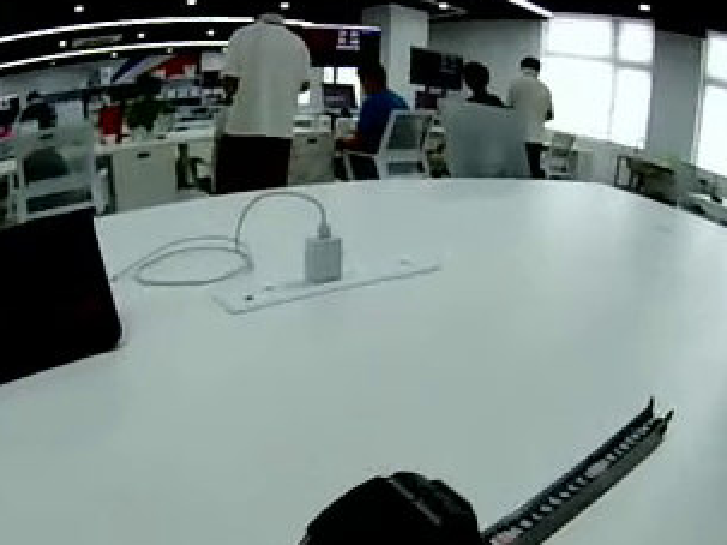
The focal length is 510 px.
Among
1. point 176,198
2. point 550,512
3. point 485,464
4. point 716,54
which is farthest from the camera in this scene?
point 716,54

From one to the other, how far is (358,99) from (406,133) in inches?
34.92

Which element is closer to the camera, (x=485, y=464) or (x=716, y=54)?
(x=485, y=464)

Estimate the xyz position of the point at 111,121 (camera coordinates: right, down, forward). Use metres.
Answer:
(-1.934, -1.278, 3.567)

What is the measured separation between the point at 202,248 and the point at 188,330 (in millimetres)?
281

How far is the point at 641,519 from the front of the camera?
0.867 feet

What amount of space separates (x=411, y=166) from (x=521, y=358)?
131.25 inches

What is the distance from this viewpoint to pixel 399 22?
662.1cm

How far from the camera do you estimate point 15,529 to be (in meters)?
0.225

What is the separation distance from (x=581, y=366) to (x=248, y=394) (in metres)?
0.309

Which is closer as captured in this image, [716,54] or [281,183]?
[281,183]

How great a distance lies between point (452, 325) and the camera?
0.519m

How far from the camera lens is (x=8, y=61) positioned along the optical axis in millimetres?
5044

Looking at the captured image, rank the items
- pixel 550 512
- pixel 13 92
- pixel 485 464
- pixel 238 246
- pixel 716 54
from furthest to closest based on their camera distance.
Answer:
1. pixel 13 92
2. pixel 716 54
3. pixel 238 246
4. pixel 485 464
5. pixel 550 512

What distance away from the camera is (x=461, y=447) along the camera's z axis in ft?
1.085

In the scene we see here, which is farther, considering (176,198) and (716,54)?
(716,54)

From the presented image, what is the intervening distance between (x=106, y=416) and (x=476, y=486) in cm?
27.4

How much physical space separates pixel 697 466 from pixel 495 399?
17.8 cm

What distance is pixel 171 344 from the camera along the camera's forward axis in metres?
0.451

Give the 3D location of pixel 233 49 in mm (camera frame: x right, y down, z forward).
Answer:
(-795, -1464, 2986)

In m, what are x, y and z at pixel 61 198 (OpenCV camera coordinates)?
(-1.747, -0.518, 2.612)

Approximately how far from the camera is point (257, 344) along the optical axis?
459mm

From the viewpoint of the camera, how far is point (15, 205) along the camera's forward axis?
107.29 inches
